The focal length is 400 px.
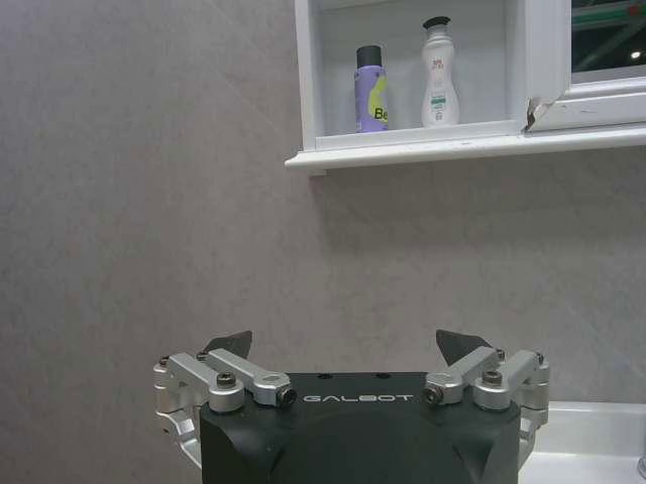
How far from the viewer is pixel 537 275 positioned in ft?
1.848

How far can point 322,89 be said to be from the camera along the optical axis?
22.39 inches

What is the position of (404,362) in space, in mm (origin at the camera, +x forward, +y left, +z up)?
(614, -120, -183)

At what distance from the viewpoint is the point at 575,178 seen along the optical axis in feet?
1.774

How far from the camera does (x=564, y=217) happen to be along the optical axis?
0.549 m

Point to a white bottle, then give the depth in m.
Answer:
(440, 74), 0.502 m

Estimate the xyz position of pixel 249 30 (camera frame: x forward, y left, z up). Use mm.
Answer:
(598, 120, 334)

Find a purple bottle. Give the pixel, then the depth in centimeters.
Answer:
(371, 90), 51.7 centimeters

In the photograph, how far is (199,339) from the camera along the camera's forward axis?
67.3 centimetres

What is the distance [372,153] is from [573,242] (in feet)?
1.045

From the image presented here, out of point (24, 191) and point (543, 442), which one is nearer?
point (543, 442)

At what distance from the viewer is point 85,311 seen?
0.701m

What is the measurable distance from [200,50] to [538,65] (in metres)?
0.486

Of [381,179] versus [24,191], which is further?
[24,191]

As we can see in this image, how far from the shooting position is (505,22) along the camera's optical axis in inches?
20.74

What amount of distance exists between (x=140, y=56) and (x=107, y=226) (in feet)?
0.951

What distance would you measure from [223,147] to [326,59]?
0.209 meters

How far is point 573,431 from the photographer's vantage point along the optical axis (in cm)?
54.1
